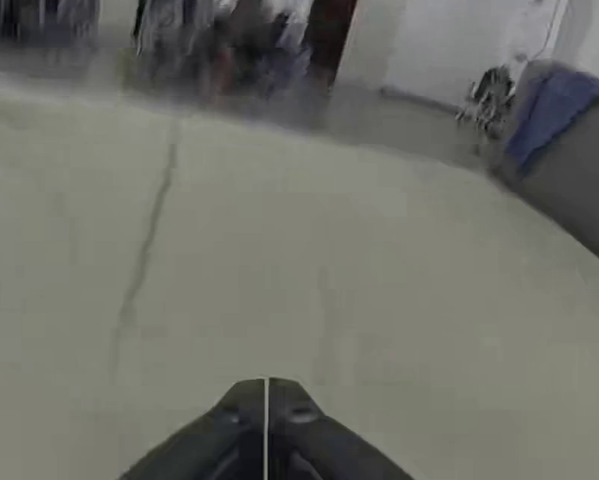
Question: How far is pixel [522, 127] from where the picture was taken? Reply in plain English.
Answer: Roughly 1.41 m from the viewpoint.

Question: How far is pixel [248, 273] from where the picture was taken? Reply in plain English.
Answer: Roughly 0.64 m from the viewpoint.

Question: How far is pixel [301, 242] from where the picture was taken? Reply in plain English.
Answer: Roughly 0.78 m from the viewpoint.

